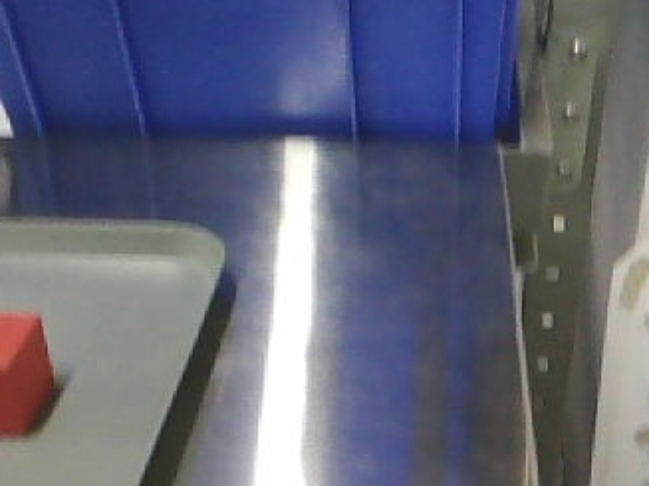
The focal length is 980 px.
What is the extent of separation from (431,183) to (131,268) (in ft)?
0.582

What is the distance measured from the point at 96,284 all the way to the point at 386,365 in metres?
0.149

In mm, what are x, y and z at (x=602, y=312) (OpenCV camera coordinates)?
(259, 65, 904)

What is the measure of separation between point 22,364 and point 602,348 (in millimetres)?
646

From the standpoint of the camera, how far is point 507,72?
2.011 feet

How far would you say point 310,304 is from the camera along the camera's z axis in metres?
0.465

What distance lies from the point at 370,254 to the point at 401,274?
2.5 centimetres

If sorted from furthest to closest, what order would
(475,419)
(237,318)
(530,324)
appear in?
(530,324), (237,318), (475,419)

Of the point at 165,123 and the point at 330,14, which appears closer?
the point at 330,14

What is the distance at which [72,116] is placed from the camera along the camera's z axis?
65.0 cm

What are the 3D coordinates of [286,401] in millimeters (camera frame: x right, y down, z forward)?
(-15, 65, 405)

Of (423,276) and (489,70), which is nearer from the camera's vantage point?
(423,276)

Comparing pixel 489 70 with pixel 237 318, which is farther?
pixel 489 70

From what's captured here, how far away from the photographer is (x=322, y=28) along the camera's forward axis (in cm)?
59.0

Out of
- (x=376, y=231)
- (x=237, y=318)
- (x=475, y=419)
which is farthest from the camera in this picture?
(x=376, y=231)

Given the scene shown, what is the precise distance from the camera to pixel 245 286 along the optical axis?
48.1 cm

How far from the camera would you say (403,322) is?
17.67 inches

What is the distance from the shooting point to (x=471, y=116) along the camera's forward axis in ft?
2.015

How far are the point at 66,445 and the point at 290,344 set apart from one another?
0.104 meters

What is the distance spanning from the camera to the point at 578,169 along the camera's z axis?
2.489ft

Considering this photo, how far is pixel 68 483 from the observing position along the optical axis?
36.5 cm

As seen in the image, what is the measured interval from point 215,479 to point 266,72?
31.1 centimetres

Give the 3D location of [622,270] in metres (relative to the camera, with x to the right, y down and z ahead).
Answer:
(0.268, 0.025, 0.870)
